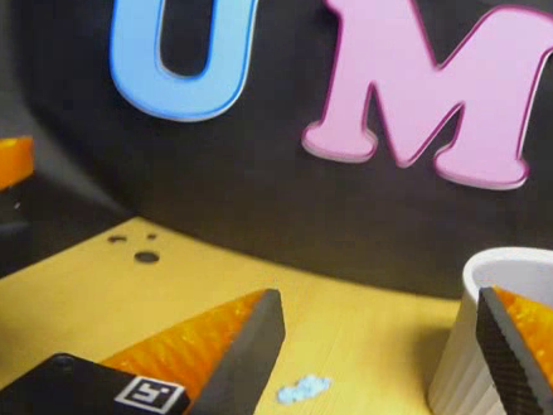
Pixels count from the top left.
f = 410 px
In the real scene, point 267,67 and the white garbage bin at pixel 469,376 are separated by 22 in, point to point.
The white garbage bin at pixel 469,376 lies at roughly 14 in from the camera.
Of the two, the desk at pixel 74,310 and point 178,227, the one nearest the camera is the desk at pixel 74,310.
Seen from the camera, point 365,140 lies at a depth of 23 in.
